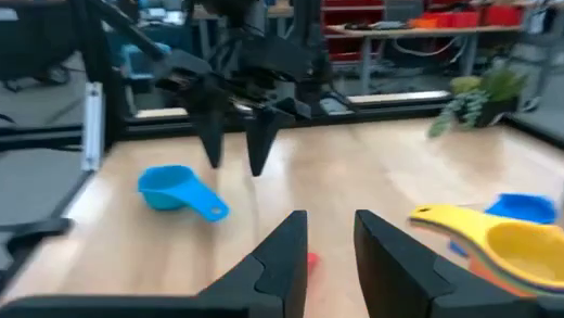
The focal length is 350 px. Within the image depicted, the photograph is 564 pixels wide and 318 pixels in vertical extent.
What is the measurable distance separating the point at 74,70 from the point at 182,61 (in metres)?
4.899

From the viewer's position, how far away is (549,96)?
343.7cm

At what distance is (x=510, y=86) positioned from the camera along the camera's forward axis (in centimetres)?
58.3

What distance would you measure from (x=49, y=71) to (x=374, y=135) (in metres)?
4.508

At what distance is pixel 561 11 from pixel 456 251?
3.519 meters

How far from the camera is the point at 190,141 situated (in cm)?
62.3

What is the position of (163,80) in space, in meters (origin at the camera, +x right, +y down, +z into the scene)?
(-0.111, -0.073, 0.334)

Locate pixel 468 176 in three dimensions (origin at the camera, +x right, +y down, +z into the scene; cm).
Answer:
(25.8, 2.4, 47.6)

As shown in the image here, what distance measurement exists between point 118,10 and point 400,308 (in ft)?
1.997

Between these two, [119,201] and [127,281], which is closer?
[127,281]

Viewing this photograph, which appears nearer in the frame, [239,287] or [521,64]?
[239,287]

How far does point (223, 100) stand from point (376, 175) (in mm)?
247

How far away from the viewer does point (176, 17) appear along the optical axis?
239.6cm

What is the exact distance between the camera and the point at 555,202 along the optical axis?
1.342 ft

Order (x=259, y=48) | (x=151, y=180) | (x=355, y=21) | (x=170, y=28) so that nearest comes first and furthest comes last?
1. (x=259, y=48)
2. (x=151, y=180)
3. (x=170, y=28)
4. (x=355, y=21)

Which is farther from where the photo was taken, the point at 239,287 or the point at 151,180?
the point at 151,180

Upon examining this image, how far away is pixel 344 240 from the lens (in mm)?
363

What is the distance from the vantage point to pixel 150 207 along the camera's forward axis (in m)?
0.432

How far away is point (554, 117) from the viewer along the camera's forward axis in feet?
9.602

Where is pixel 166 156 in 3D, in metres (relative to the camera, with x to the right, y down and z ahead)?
(-0.184, -0.003, 0.568)

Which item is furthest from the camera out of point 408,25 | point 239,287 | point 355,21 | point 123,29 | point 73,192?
point 355,21

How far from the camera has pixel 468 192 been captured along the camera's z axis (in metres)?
0.438

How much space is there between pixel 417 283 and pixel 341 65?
4.126 meters
